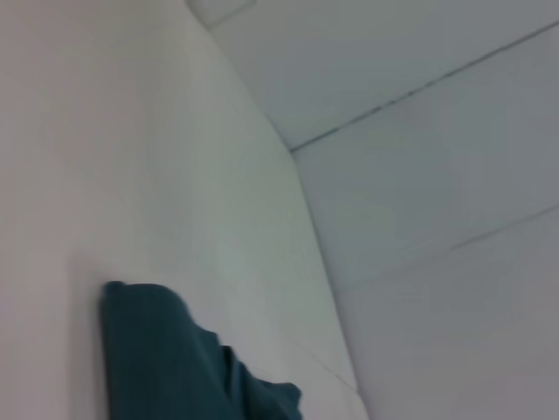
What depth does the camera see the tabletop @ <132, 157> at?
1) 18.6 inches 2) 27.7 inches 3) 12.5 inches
1) 18.6 inches
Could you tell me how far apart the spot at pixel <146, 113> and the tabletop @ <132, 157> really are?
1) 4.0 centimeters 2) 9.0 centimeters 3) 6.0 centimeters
2) 9.0 centimeters
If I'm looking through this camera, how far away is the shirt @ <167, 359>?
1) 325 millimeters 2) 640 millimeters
1) 325 millimeters
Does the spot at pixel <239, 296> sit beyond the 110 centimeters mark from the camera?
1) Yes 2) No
2) No
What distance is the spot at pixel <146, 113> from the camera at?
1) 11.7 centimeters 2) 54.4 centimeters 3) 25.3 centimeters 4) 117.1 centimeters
2) 54.4 centimeters
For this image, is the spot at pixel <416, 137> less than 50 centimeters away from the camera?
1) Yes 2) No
2) No
